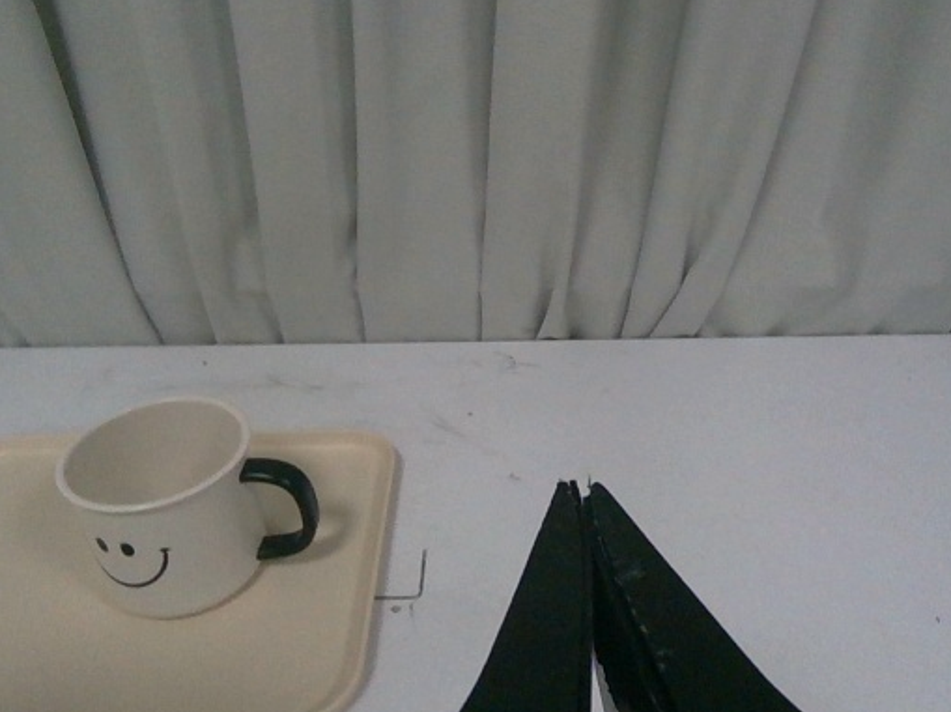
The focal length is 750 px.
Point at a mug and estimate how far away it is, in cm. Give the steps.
Pixel: (156, 479)
Edges: (151, 405), (230, 595)
Size in the image = √((230 - 151)² + (595 - 405)²) = 206 px
Actual size ≈ 11.3 cm
Depth = focal length × actual size / size in the image = 750 × 11.3 / 206 = 41.1 cm
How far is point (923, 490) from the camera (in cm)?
49.3
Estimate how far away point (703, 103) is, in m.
0.517
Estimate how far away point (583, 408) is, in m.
0.569
